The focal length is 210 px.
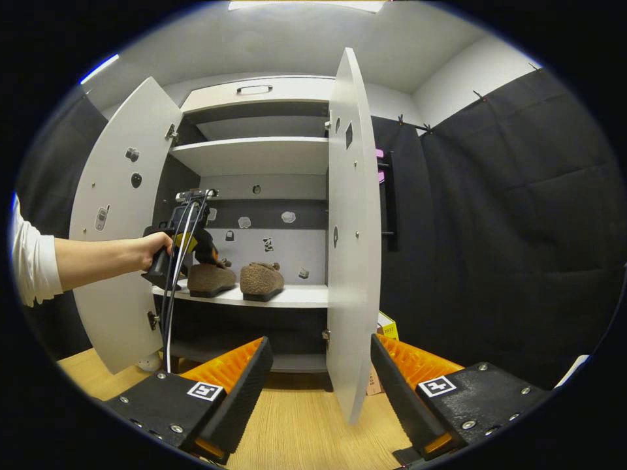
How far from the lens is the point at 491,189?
0.632 meters

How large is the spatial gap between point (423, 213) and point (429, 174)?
0.278 m

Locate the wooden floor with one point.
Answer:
(303, 418)

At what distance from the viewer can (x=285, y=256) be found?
30.21 inches

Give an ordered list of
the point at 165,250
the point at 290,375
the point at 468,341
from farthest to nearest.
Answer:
1. the point at 468,341
2. the point at 290,375
3. the point at 165,250

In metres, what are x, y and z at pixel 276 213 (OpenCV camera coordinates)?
(-0.140, -0.094, 0.775)

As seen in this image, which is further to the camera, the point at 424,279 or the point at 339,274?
the point at 424,279

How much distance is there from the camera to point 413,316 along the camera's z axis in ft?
2.788

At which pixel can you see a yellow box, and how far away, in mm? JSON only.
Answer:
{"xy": [386, 324], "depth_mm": 466}

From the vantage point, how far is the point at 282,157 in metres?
0.613

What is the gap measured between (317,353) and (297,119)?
80.9 cm

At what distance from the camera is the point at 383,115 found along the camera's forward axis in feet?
5.452

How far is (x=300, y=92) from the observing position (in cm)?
47.9

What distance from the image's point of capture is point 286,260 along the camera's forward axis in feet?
2.515

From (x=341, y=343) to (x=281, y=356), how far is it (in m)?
0.262

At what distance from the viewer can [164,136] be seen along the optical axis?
15.75 inches

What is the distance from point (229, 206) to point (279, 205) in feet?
0.648

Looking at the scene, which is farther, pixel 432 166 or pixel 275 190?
pixel 432 166

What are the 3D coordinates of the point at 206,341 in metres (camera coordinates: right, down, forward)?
(-0.322, 0.359, 0.485)
